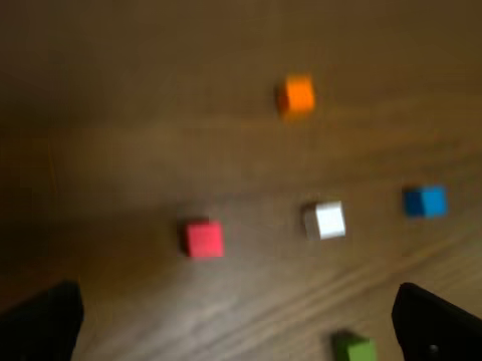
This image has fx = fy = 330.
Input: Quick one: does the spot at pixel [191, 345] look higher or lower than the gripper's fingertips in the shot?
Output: Lower.
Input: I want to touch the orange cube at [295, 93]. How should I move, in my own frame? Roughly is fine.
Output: 4cm right, 1cm up and 25cm forward.
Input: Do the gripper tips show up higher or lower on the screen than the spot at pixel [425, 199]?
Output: Lower.
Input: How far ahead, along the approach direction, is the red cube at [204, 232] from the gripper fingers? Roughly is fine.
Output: 14cm.
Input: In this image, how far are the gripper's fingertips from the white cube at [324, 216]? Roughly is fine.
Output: 21cm.
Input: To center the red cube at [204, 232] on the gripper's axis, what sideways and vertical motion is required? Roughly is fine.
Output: 3cm left and 8cm down.
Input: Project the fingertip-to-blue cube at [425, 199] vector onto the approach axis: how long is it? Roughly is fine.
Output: 22cm.
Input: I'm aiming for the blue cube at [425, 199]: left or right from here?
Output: Right.
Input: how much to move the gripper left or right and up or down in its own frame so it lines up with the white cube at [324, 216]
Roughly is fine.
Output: 7cm right and 8cm down.
